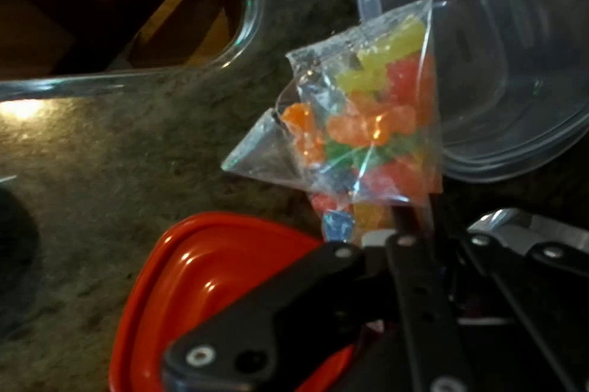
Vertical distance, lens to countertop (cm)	31.4
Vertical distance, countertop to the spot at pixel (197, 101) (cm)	0.0
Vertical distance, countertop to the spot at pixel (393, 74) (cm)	16.0
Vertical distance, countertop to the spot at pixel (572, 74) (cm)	6.4
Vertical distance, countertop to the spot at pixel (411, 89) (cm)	16.2
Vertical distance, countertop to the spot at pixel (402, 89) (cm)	16.1
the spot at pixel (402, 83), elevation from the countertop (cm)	16.1
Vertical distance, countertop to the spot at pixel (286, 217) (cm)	0.0
